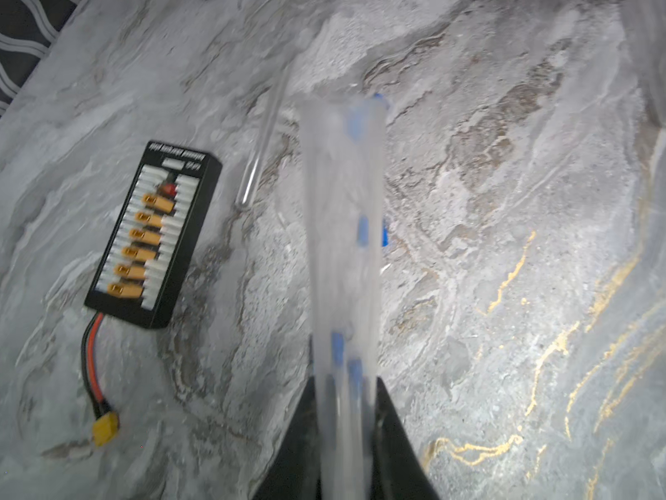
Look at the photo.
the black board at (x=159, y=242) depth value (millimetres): 241
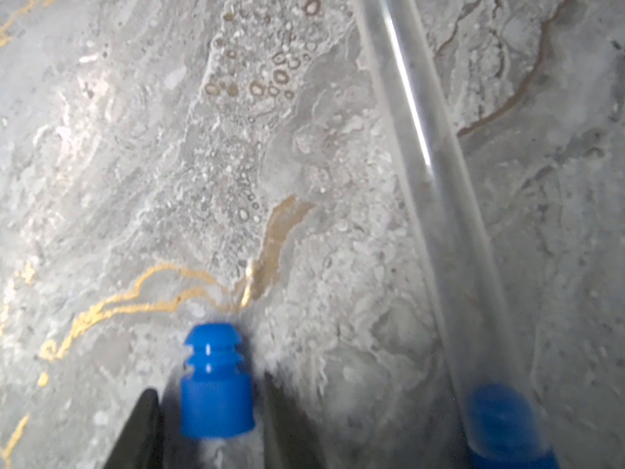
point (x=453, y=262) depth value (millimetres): 114
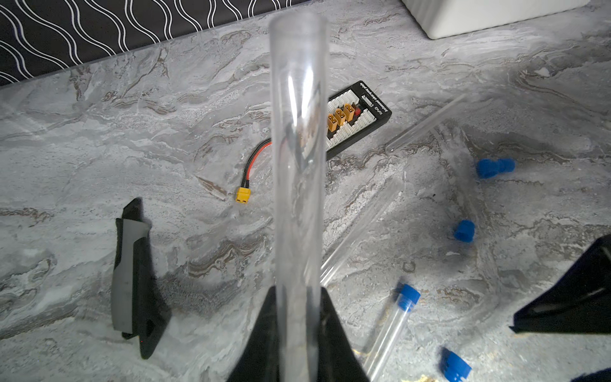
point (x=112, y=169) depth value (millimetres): 279
